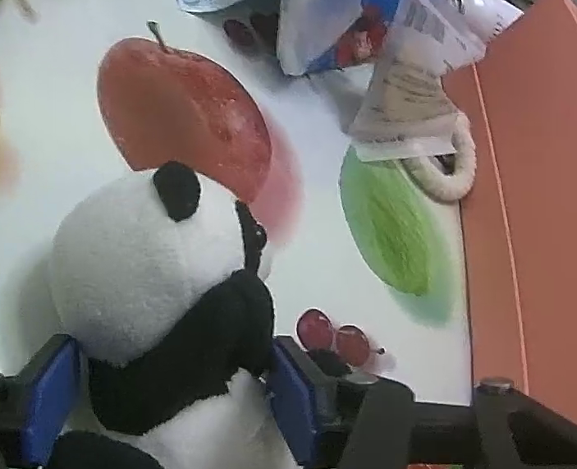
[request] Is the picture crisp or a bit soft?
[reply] The picture is a bit soft, with fine detail smeared.
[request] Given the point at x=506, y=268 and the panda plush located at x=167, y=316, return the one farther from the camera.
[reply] The point at x=506, y=268
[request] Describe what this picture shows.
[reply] A black and white panda plush sits between dark gripper fingers over a white surface printed with fruit and a leaf, with some plastic packets and a looped off-white item near the top right.
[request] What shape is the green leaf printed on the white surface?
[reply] The leaf is a long oval.
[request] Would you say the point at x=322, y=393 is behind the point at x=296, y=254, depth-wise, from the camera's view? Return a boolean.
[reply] False
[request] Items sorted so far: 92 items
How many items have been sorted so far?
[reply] So far, 92 items have been sorted.
